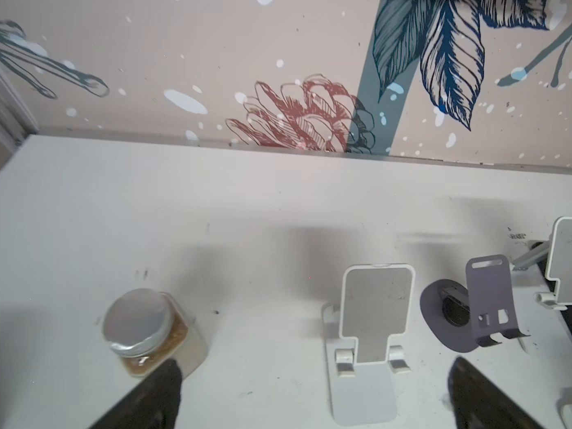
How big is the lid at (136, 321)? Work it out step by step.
Physical size ≈ 4.4 cm
Opposite edges: (120, 297), (155, 348)
Size in the image = √((155 - 120)² + (348 - 297)²) = 62 px
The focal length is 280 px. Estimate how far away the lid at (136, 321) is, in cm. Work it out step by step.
Depth = focal length · physical size / size in the image = 280 · 4.4 / 62 = 19.9 cm
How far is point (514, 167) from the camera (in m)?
0.566
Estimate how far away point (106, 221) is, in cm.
36.4
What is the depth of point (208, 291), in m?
0.329
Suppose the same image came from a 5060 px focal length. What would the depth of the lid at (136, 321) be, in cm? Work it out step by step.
Depth = focal length · physical size / size in the image = 5060 · 4.4 / 62 = 359.1 cm
